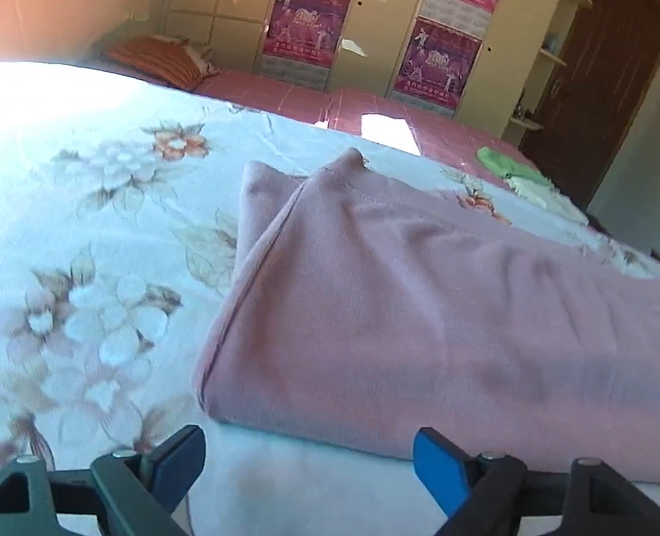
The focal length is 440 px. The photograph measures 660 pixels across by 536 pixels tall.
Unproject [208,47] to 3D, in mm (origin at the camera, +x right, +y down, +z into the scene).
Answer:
(-641, -1229, 2158)

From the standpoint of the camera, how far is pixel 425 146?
1.436 meters

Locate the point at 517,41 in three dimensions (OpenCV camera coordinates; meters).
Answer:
(1.066, -1.335, 2.148)

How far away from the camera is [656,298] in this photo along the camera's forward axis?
40.8 centimetres

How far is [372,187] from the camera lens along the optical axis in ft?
1.211

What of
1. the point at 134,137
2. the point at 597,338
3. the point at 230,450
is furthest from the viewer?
the point at 134,137

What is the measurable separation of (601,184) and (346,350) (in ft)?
12.227

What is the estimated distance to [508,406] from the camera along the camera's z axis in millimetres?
219

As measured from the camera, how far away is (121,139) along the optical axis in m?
0.353

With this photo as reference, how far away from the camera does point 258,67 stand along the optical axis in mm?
2290

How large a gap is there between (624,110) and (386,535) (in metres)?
3.678

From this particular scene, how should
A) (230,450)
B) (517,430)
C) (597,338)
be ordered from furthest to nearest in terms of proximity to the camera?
1. (597,338)
2. (517,430)
3. (230,450)

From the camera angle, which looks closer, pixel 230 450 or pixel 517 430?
pixel 230 450

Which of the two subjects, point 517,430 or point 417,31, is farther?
point 417,31

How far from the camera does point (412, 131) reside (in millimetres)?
1563

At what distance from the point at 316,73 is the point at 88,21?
4.312 ft

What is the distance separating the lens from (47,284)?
20.2 cm

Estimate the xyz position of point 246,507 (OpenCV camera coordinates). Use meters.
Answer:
(-0.030, 0.087, 0.143)

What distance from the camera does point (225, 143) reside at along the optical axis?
393 millimetres

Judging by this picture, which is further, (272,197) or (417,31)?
(417,31)

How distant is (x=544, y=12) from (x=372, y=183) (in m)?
2.481

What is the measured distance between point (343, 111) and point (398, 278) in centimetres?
140.8

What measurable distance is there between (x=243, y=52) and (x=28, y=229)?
234.3cm
